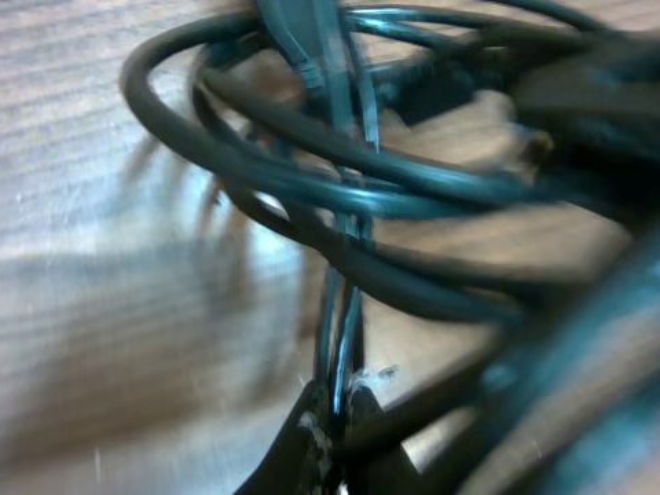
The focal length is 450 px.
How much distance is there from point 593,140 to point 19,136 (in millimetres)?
141

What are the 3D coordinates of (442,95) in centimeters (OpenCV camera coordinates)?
(3.2, -4.3, 12.6)

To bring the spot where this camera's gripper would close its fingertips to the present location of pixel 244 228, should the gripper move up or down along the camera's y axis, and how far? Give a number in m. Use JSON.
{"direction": "up", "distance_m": 0.040}

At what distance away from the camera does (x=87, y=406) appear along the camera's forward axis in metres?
0.120

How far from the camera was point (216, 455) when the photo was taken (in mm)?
128

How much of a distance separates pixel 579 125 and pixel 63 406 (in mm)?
137

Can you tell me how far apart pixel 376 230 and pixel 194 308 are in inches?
2.51

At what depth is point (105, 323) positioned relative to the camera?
0.125 metres

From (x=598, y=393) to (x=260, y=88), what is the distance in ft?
0.563

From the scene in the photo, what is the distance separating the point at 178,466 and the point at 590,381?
0.153 meters

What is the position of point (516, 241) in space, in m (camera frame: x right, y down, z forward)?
(0.073, -0.002, 0.171)

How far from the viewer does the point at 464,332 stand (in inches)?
6.20

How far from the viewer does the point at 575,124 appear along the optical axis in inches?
3.04

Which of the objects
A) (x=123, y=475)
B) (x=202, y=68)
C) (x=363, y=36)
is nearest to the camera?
(x=123, y=475)

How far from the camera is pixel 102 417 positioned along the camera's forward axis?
12.1 centimetres

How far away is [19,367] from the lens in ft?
0.385

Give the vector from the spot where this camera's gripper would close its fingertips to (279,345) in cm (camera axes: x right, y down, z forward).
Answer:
(-1.8, -0.4, 4.3)

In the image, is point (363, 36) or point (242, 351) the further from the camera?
point (363, 36)

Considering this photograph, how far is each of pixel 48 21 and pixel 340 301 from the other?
12.0cm

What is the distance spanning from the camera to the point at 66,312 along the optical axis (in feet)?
0.401

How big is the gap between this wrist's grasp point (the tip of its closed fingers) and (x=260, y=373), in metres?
0.046

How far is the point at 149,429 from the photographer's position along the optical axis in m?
0.124

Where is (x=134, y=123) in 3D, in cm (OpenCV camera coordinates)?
(-5.8, -3.7, 13.5)

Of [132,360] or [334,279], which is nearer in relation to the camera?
[132,360]

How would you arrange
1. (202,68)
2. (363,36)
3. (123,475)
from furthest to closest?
(363,36) > (202,68) > (123,475)

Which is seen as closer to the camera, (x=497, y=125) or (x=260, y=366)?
(x=260, y=366)

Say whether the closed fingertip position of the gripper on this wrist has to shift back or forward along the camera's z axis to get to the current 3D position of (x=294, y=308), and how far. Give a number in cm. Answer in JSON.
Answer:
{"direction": "forward", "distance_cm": 4.6}
